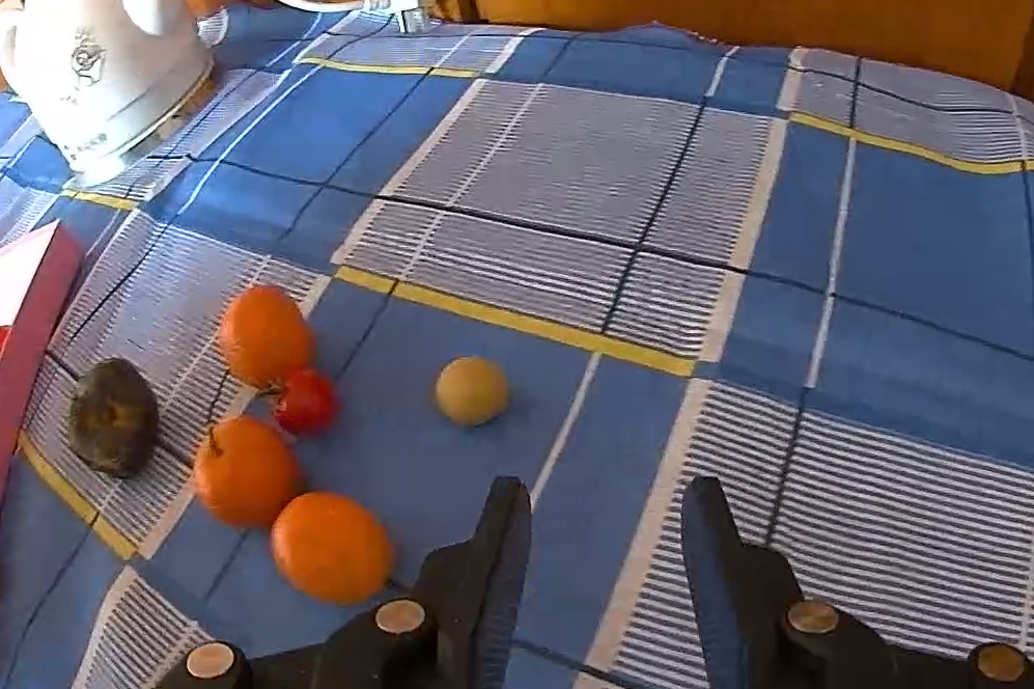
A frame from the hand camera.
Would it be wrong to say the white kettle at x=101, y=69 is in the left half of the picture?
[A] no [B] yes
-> [A] no
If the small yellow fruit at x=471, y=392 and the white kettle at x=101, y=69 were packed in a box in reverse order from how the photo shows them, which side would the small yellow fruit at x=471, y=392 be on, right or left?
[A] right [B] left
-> [B] left
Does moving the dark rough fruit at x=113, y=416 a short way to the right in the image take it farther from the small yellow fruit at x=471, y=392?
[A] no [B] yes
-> [A] no
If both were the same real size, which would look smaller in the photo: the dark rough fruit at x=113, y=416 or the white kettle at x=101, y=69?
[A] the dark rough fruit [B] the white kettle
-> [B] the white kettle
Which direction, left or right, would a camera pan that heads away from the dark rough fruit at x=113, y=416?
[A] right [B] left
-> [A] right
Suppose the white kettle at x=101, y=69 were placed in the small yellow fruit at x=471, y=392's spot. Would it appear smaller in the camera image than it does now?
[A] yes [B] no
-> [B] no
